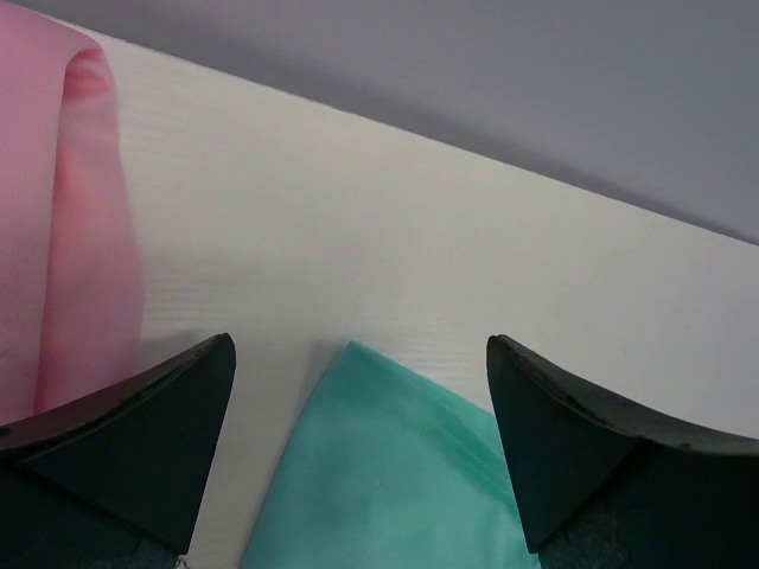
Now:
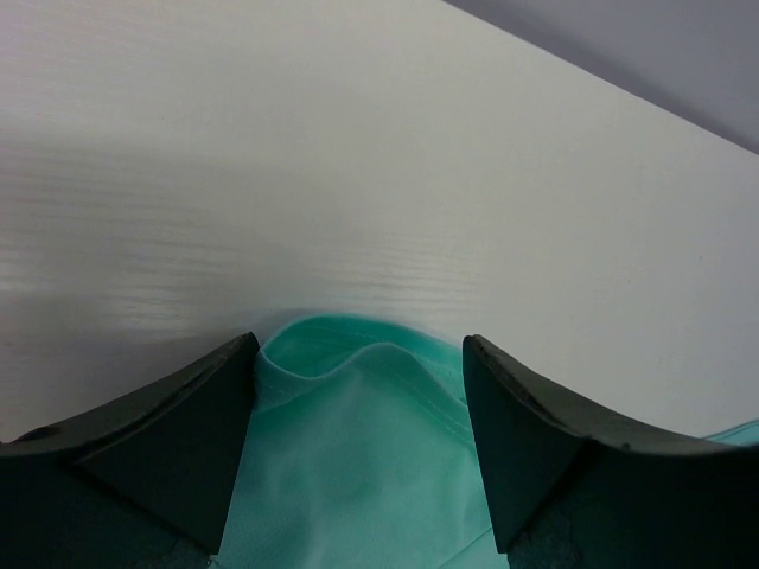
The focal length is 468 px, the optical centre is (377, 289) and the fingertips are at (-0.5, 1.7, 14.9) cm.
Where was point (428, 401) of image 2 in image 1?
[460, 445]
